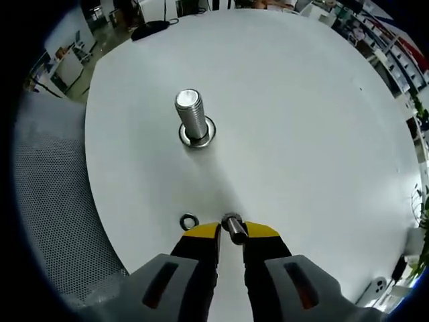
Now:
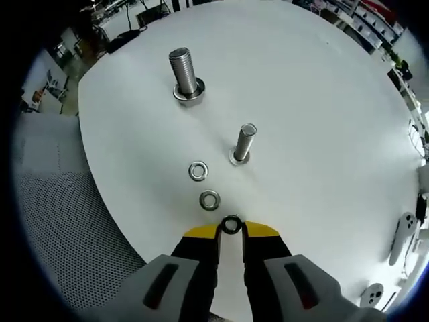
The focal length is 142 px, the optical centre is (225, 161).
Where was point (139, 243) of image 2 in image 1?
[125, 259]
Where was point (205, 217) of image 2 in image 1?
hidden
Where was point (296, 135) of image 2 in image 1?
[295, 207]
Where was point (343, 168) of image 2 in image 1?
[329, 242]
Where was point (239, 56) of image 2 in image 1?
[266, 91]
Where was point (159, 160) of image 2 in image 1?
[154, 199]
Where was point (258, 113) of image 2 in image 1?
[265, 176]
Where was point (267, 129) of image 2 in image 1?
[267, 197]
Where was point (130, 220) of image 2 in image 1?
[120, 239]
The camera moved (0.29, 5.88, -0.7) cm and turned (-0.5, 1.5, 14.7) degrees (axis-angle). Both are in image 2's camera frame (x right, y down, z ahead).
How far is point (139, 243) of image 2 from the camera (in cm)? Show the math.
Same point in image 1: (125, 259)
Lens distortion: too large to triangulate
Estimated depth ≈ 11.7 cm
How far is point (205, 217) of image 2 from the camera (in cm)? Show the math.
Same point in image 1: hidden, so can't triangulate
Estimated depth ≈ 12.7 cm
